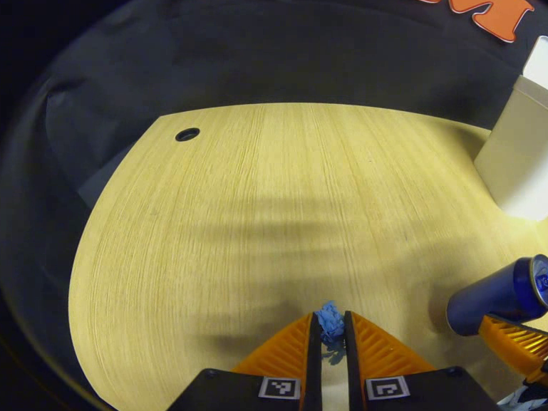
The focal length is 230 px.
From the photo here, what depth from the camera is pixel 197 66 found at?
0.367 metres

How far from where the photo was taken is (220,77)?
15.60 inches

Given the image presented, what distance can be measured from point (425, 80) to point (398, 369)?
54.0 centimetres

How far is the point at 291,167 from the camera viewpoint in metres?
0.314

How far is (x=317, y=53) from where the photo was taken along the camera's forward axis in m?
0.344

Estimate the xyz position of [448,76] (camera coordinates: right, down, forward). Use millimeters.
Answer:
(332, -324, 298)

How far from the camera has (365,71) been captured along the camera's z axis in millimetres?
359

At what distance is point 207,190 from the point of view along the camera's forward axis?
0.981 ft

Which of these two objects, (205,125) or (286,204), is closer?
(286,204)

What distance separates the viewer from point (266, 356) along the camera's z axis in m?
0.078

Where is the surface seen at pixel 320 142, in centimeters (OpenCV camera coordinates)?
(6.9, -11.4, 34.5)

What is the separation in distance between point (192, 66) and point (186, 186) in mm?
298

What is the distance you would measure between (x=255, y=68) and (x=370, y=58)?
224mm

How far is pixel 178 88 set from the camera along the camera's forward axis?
40.6 cm

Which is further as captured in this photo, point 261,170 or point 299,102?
point 299,102

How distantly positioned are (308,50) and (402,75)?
0.647 feet

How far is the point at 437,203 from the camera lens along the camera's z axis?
0.260 meters

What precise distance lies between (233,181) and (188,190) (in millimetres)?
66

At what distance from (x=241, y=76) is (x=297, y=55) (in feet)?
0.394

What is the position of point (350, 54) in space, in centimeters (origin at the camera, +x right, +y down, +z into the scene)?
(12.1, -33.7, 33.3)
